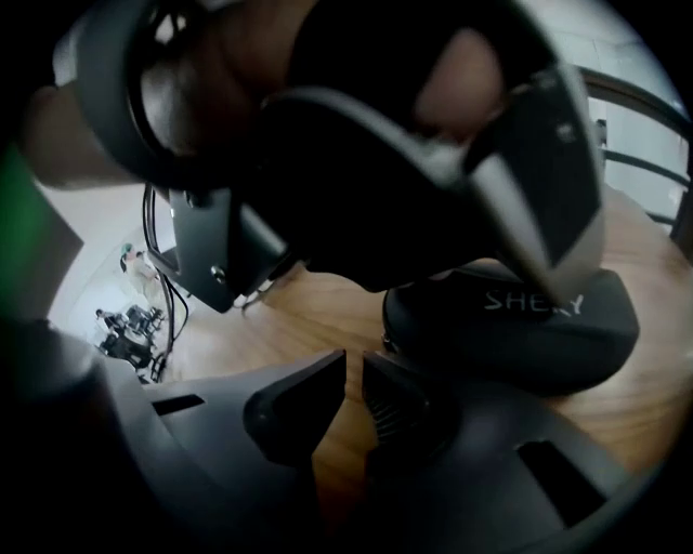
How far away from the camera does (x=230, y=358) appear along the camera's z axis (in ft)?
0.62

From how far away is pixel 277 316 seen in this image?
219 mm

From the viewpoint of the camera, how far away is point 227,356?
195 mm

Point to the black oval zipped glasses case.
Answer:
(520,337)

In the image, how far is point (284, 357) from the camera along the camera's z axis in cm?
16.0

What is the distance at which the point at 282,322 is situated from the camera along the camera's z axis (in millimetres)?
206

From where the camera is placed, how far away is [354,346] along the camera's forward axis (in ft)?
0.47

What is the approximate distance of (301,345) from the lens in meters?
0.17
